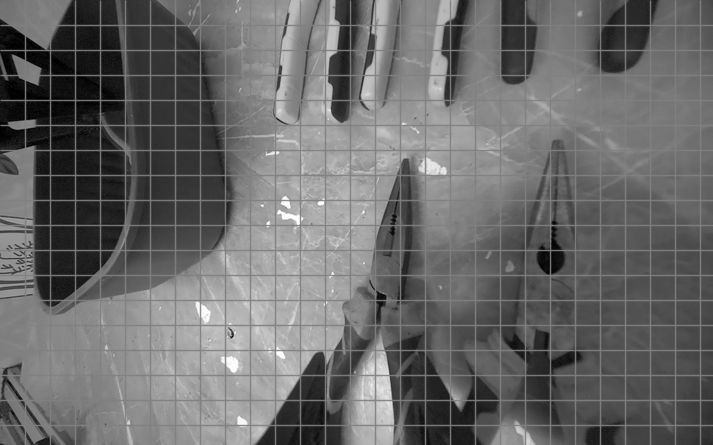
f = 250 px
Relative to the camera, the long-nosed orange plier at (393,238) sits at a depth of 12.7 cm.
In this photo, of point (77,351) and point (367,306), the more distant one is point (77,351).
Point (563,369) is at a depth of 8.8 cm.
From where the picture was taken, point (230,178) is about 20.4 cm away.
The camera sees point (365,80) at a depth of 13.8 cm.
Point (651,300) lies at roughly 9.2 cm from the camera.
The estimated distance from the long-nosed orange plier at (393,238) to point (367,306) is 3.4 cm.
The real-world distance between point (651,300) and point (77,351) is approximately 51.1 cm.
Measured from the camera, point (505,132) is 11.8 cm away.
